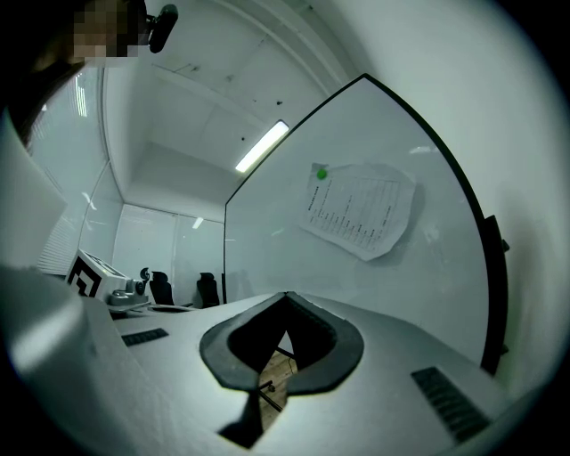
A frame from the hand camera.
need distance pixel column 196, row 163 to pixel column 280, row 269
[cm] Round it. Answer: Approximately 355 cm.
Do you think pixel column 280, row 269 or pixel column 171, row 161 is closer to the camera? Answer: Pixel column 280, row 269.
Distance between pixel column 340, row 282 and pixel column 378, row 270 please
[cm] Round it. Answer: Approximately 9 cm.
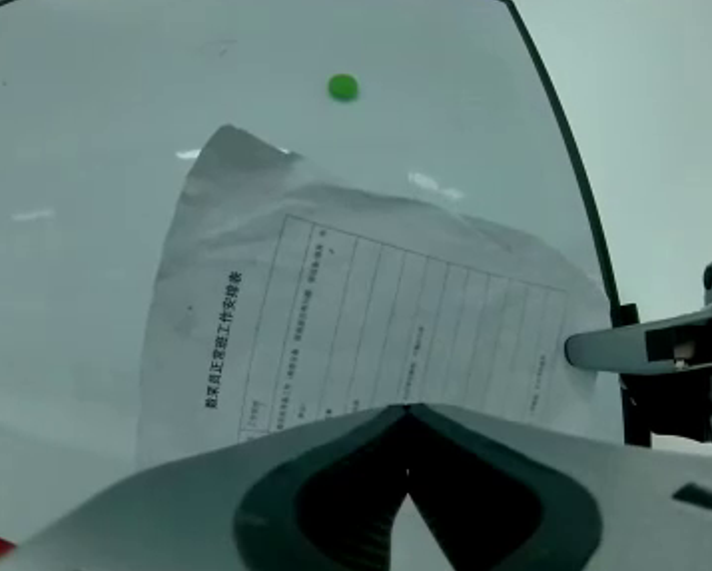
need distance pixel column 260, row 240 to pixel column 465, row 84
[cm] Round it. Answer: Approximately 27 cm.
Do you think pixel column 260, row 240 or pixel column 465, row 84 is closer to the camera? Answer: Pixel column 260, row 240.
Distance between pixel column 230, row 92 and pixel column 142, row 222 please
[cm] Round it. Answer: Approximately 13 cm.
